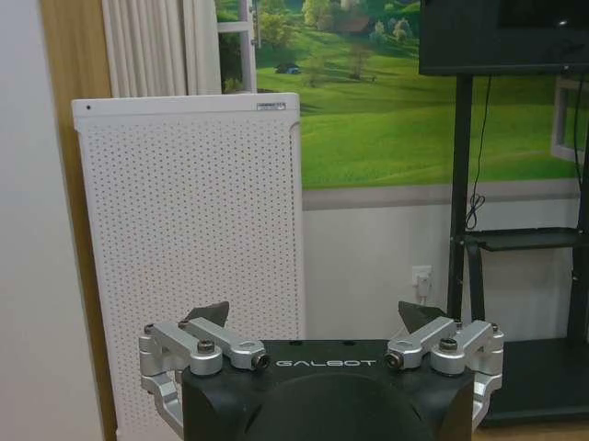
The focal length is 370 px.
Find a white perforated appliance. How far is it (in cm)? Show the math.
Position in the image: (193, 176)
Edge pixels: (97, 271), (301, 264)
Size in pixels = √((301 - 97)² + (271 - 264)²) = 204 px
Actual size ≈ 53.7 cm
Distance = focal length · actual size / size in pixels = 370 · 53.7 / 204 = 97.4 cm
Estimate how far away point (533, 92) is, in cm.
140.3
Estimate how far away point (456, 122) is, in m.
1.297
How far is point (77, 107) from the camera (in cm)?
87.5
